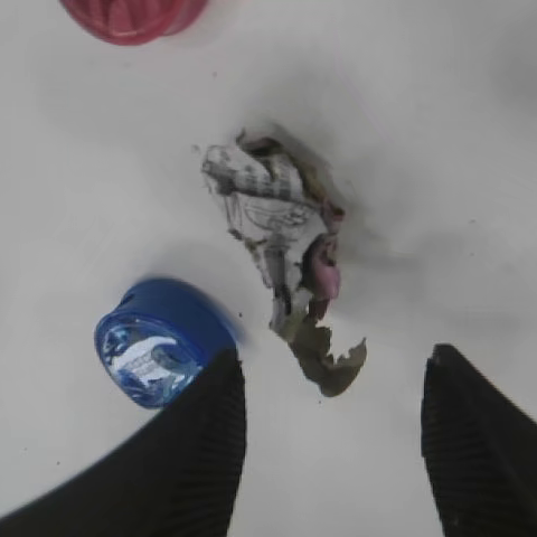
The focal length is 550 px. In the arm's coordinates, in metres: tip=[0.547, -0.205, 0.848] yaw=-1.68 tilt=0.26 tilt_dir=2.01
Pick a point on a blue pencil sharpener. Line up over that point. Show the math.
Blue pencil sharpener: pixel (166, 332)
Where the gripper would land: (364, 246)
Offset right in the picture ≈ -0.057 m
Offset up in the picture ≈ -0.026 m
Picture right, in the arm's axes = (cos(yaw), sin(yaw)) = (cos(-1.68), sin(-1.68)) = (-0.109, -0.994)
Picture up, in the arm's axes = (-sin(yaw), cos(yaw)) = (0.994, -0.109)
Move = offset right × picture right + offset up × picture up = -0.057 × (-0.109, -0.994) + (-0.026) × (0.994, -0.109) = (-0.020, 0.059) m
Goal = tip + move = (0.547, -0.205) + (-0.020, 0.059) = (0.527, -0.146) m
Distance to move = √((-0.020)² + 0.059²) = 0.062 m
Lined up before the move (within 0.02 m)? 0.062 ≥ 0.02, so no
